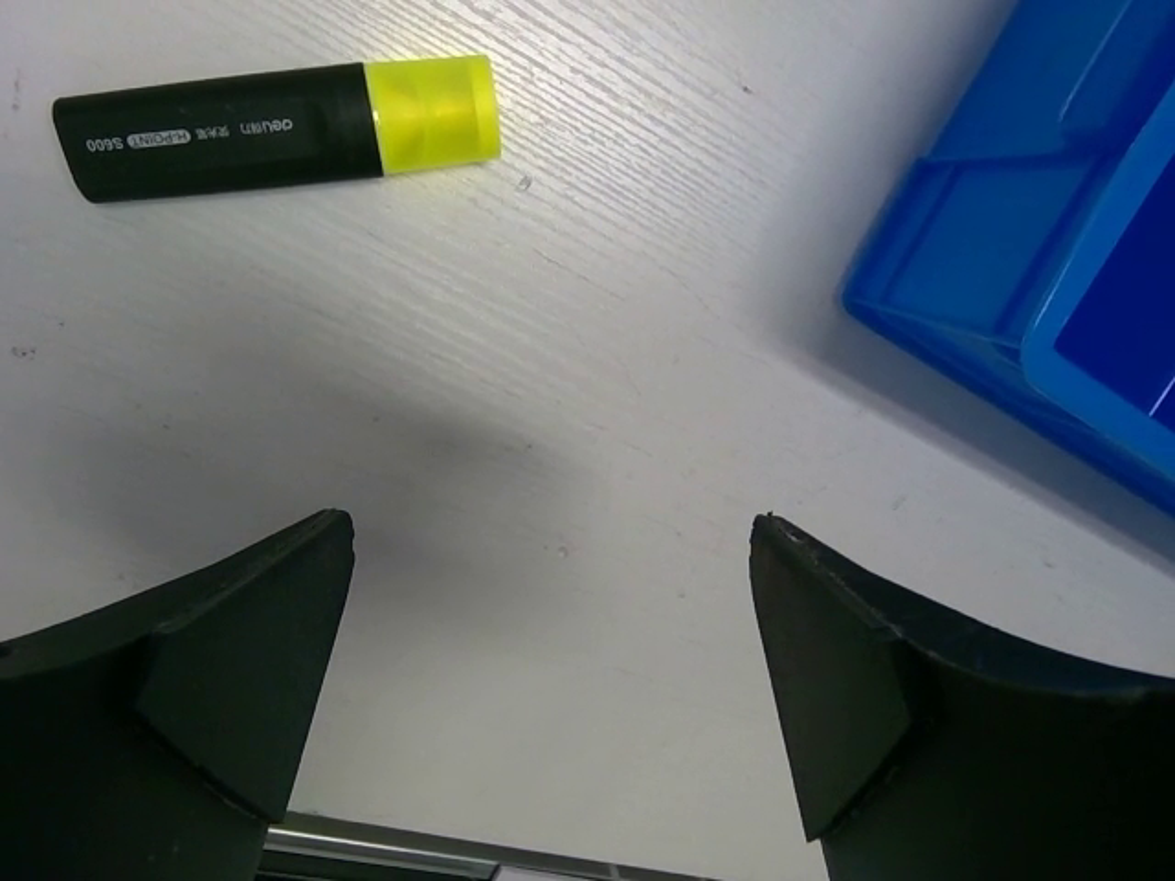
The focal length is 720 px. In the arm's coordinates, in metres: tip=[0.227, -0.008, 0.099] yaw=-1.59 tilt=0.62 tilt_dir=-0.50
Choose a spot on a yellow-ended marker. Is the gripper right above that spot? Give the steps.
Yellow-ended marker: pixel (386, 118)
Where the gripper would land: (470, 411)
Offset right in the picture ≈ -0.021 m
Offset up in the picture ≈ 0.084 m
Picture right, in the arm's axes = (cos(yaw), sin(yaw)) = (cos(-1.59), sin(-1.59)) = (-0.019, -1.000)
Picture up, in the arm's axes = (-sin(yaw), cos(yaw)) = (1.000, -0.019)
Move = offset right × picture right + offset up × picture up = -0.021 × (-0.019, -1.000) + 0.084 × (1.000, -0.019) = (0.084, 0.019) m
New position = tip + move = (0.227, -0.008) + (0.084, 0.019) = (0.311, 0.011) m
Length of the move = √(0.084² + 0.019²) = 0.086 m
Lined up (within 0.02 m)? 0.086 ≥ 0.02, so no
